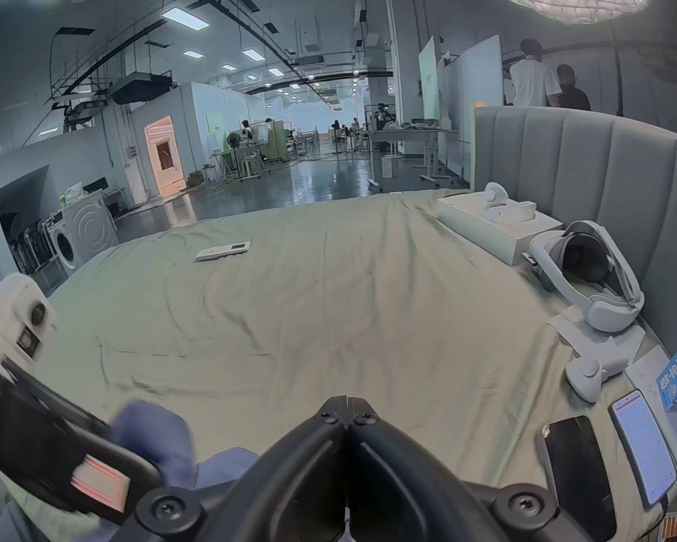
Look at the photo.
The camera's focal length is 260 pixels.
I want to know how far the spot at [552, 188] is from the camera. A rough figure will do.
It's 50 centimeters away.
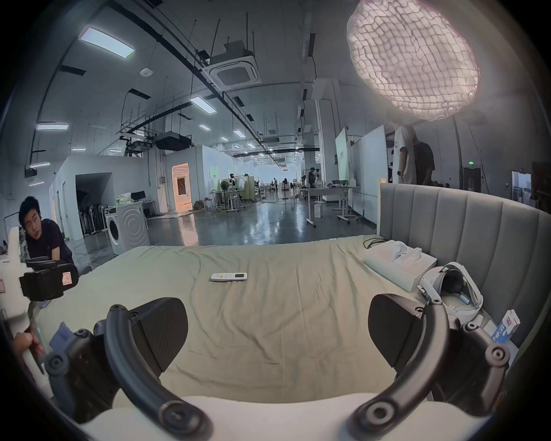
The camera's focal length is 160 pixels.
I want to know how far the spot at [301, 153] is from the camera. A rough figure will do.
It's 680 centimeters away.
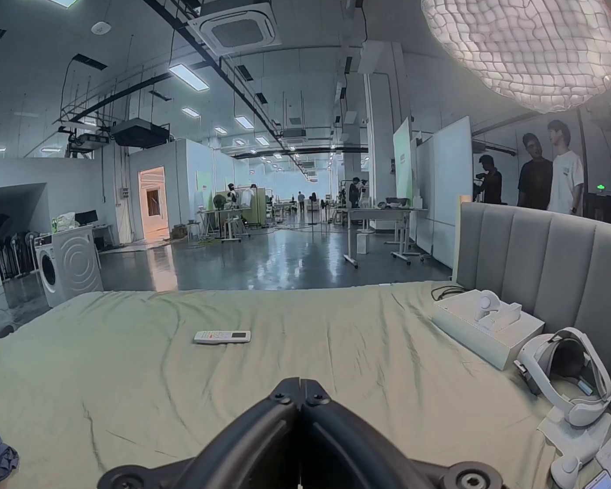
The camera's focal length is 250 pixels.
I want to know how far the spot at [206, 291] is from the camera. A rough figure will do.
It's 101 centimeters away.
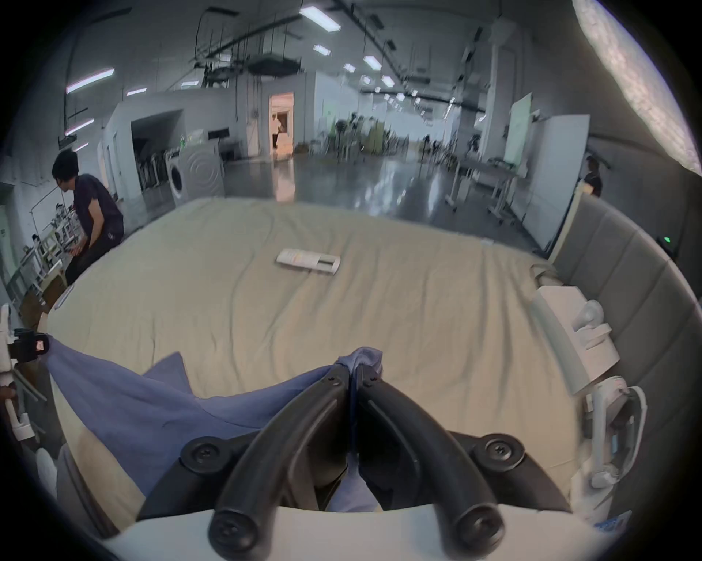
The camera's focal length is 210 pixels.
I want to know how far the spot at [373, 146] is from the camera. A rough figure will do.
It's 547 centimeters away.
